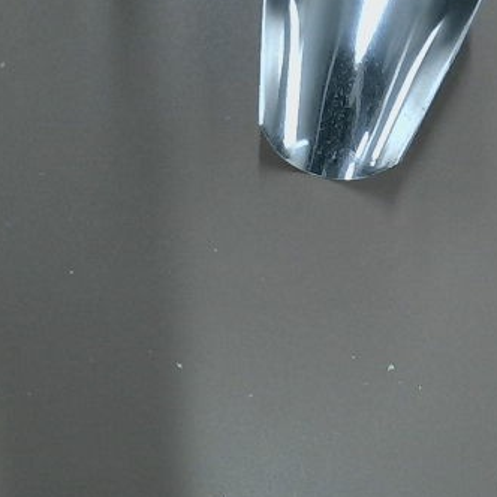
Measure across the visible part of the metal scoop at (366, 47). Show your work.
True size ≈ 8.7 cm
Edges: (262, 45), (457, 49)
Size in pixels = √((457 − 262)² + (49 − 45)²) = 195 px
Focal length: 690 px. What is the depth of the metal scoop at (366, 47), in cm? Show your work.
Distance from the camera = focal length × true size / size in pixels = 690 × 8.7 / 195 = 30.8 cm
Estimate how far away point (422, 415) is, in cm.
34.2
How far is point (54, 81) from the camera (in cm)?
33.1
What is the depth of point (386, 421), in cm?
34.1
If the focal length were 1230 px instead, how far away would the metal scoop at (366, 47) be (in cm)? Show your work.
Distance from the camera = focal length × true size / size in pixels = 1230 × 8.7 / 195 = 54.9 cm
